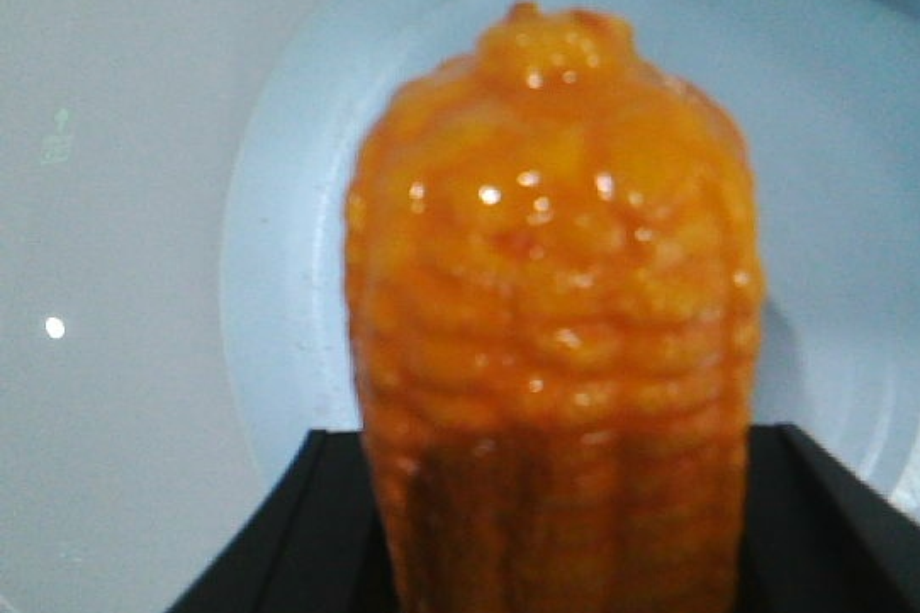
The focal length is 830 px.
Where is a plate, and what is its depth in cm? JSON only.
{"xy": [910, 116], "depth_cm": 14.4}
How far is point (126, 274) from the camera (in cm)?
23.5
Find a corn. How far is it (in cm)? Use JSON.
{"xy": [555, 289], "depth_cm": 8.1}
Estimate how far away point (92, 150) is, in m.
0.230
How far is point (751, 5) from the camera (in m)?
0.150
